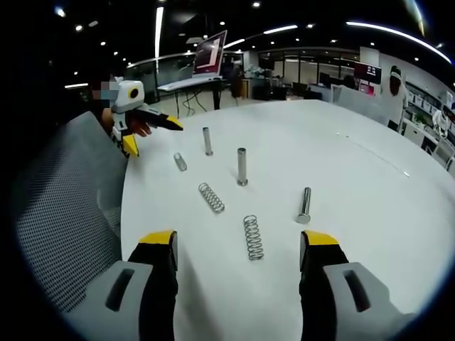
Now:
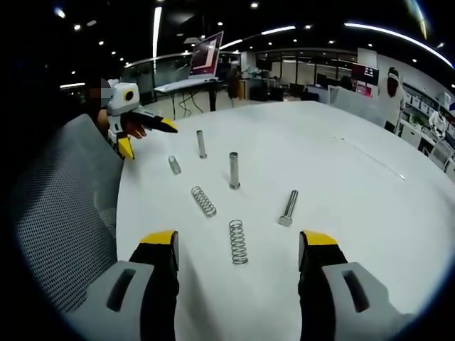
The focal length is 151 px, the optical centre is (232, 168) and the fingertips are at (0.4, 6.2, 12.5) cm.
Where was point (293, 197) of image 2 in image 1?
[307, 194]
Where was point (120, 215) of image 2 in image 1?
[125, 214]
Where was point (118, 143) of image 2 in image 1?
[122, 140]
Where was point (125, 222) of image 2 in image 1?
[129, 220]
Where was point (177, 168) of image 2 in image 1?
[183, 165]
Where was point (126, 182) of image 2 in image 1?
[130, 180]
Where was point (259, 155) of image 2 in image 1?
[266, 153]
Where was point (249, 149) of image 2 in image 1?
[254, 147]
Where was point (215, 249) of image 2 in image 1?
[220, 247]
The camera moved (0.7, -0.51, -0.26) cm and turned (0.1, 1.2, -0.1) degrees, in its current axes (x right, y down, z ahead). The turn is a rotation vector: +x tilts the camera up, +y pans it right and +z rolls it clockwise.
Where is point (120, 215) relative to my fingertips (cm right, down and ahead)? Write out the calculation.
In image 1: (125, 214)
Lens distortion: too large to triangulate
Estimated depth ≈ 18.8 cm
Right of the camera ≈ -18.4 cm
Down from the camera ≈ 7.7 cm
From the fingertips = (right, down, depth) - fingertips = (-18.4, 7.7, 18.8) - (0.4, 6.2, 12.5) = (-18.8, 1.5, 6.3) cm
Between the fingers? no
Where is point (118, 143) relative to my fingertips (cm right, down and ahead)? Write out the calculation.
In image 1: (122, 140)
Lens distortion: too large to triangulate
Estimated depth ≈ 22.0 cm
Right of the camera ≈ -21.4 cm
Down from the camera ≈ -4.8 cm
From the fingertips = (right, down, depth) - fingertips = (-21.4, -4.8, 22.0) - (0.4, 6.2, 12.5) = (-21.8, -11.0, 9.5) cm
Between the fingers? no
